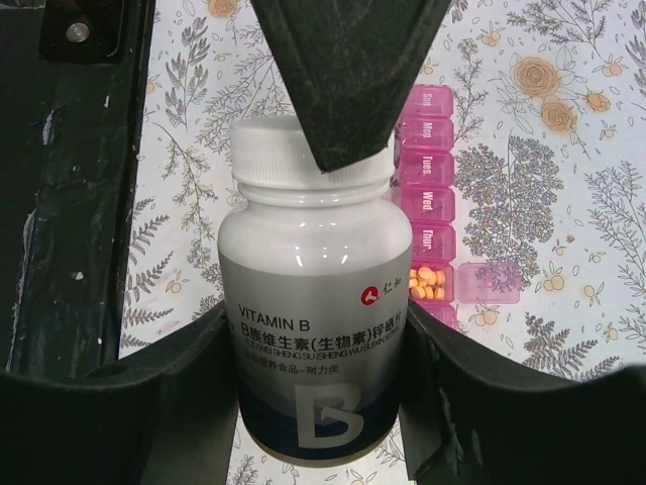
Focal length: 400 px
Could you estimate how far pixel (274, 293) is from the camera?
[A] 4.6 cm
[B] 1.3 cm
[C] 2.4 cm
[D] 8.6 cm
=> [D] 8.6 cm
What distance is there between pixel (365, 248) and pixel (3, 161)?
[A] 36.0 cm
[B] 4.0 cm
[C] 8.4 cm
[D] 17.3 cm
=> [A] 36.0 cm
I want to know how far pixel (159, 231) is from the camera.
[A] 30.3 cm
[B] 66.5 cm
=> [A] 30.3 cm
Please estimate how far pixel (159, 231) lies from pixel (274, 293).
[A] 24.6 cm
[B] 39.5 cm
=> [A] 24.6 cm
